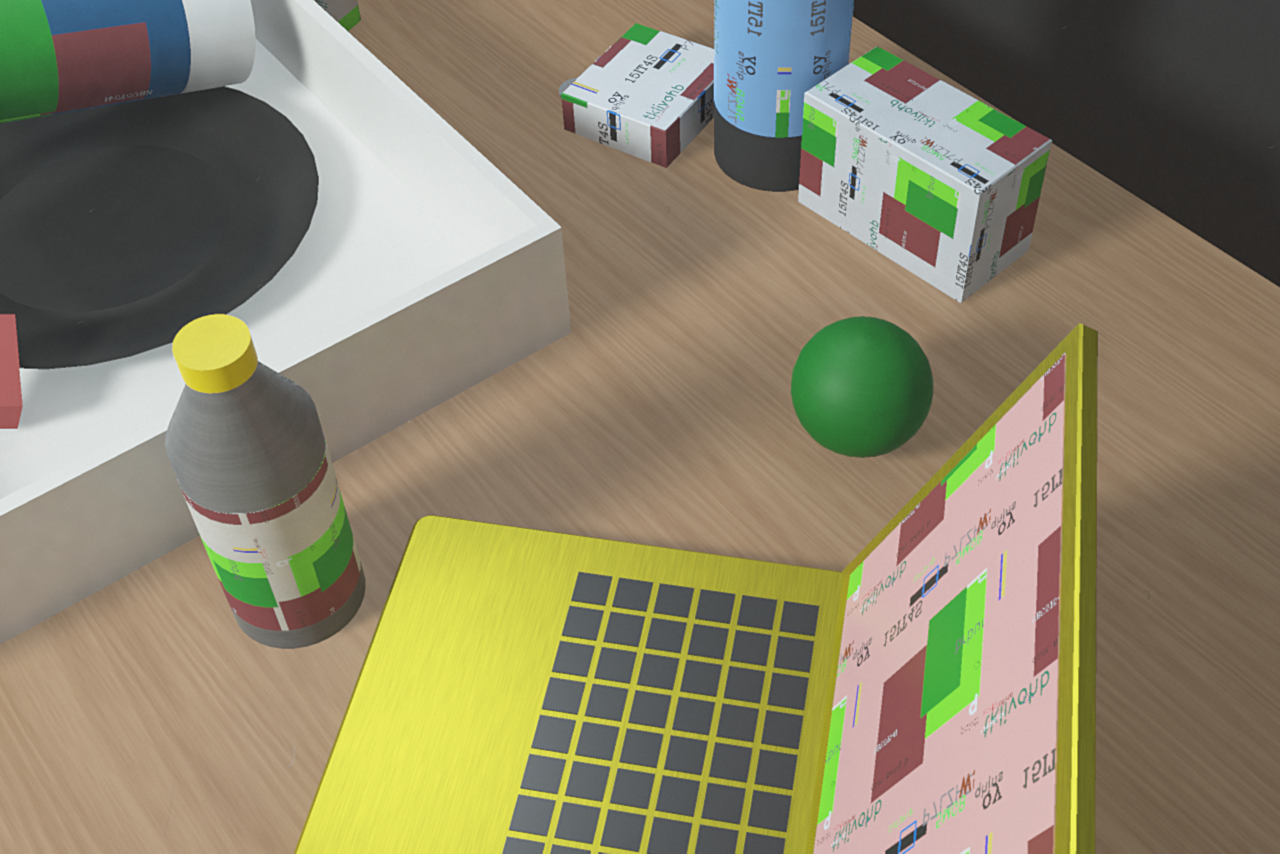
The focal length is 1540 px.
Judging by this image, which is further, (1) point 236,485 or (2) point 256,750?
(2) point 256,750

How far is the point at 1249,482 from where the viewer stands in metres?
0.745

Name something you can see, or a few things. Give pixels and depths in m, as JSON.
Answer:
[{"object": "bottle", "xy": [262, 489], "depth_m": 0.617}, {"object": "box", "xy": [921, 171], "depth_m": 0.796}]

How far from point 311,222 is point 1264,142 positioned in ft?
1.929

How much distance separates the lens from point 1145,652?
2.246 ft

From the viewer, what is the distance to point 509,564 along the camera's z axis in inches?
28.07

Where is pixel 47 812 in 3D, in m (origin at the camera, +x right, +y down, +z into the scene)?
(-0.251, 0.163, 0.651)

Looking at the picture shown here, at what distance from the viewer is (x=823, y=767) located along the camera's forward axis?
2.076 feet

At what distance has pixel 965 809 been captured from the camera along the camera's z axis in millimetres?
498

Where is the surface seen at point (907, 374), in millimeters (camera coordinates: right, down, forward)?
(125, -24, 718)

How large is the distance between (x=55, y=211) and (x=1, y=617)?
0.967ft

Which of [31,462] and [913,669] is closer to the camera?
[913,669]

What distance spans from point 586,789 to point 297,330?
32.5cm

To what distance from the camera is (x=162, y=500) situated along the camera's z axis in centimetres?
71.6

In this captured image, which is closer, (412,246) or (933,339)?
(933,339)

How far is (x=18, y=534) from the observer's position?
67.4 cm

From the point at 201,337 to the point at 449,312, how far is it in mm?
181

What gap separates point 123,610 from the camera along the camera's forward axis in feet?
2.356
